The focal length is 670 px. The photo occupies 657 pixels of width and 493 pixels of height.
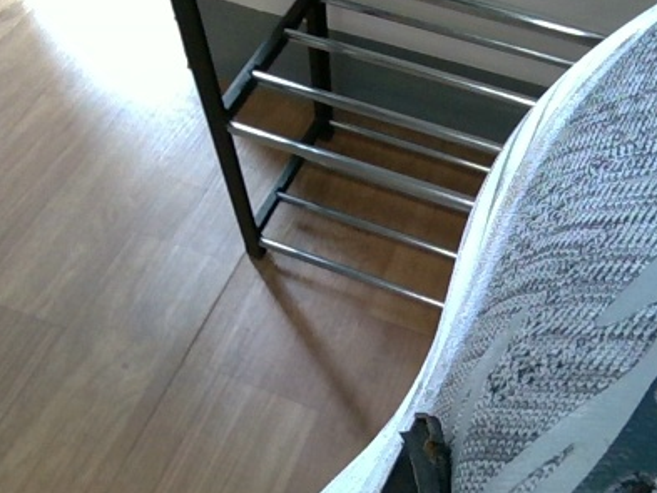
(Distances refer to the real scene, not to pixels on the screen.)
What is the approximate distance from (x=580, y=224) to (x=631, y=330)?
26 mm

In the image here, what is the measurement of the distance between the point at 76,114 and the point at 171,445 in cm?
49.5

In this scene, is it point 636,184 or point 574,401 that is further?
point 636,184

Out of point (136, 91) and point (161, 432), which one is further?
point (136, 91)

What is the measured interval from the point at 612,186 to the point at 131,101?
3.010ft

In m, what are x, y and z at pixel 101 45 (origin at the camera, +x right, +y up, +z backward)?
(-0.325, 0.288, -1.012)

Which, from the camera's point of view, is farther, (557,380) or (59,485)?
(59,485)

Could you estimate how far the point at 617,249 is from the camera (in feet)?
0.302

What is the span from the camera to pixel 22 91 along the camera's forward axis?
968mm

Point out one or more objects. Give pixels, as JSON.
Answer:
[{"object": "shoe rack", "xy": [355, 106]}]

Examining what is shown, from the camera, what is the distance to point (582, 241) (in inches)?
3.85

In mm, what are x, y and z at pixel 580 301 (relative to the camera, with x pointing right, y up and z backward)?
(35, -7, -88)

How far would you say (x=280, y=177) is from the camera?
0.764 meters

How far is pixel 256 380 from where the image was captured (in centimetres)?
70.4

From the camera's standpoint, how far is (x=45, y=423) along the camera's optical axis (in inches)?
27.26

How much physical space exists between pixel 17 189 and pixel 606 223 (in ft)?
2.912

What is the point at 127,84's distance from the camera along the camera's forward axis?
37.96 inches

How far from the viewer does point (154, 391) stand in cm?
70.5
